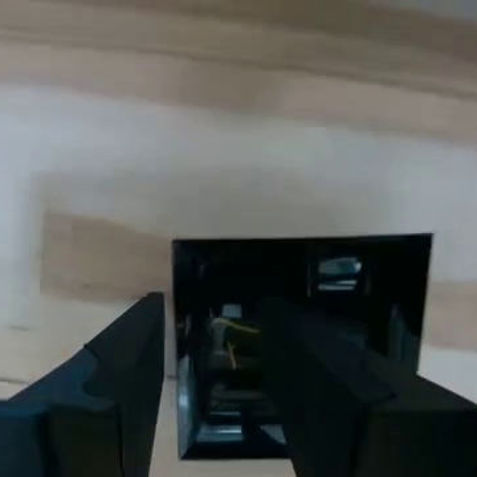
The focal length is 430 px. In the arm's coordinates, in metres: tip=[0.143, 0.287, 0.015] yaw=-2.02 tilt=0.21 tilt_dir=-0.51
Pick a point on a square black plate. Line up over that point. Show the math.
Square black plate: pixel (270, 270)
Where the gripper would land: (217, 307)
Error right in the image ≈ 0.015 m
Error up in the image ≈ 0.011 m
Image right, in the arm's axes = (cos(yaw), sin(yaw)) = (cos(-2.02), sin(-2.02)) = (-0.434, -0.901)
Image up, in the arm's axes = (-sin(yaw), cos(yaw)) = (0.901, -0.434)
Move = error right * image right + error up * image up = 0.015 * (-0.434, -0.901) + 0.011 * (0.901, -0.434) = (0.003, -0.018) m
Target = tip + move = (0.143, 0.287) + (0.003, -0.018) = (0.146, 0.269) m
Distance to move = sqrt(0.003^2 + (-0.018)^2) = 0.018 m
Lined up to begin with (within 0.02 m)? 0.018 < 0.02, so yes
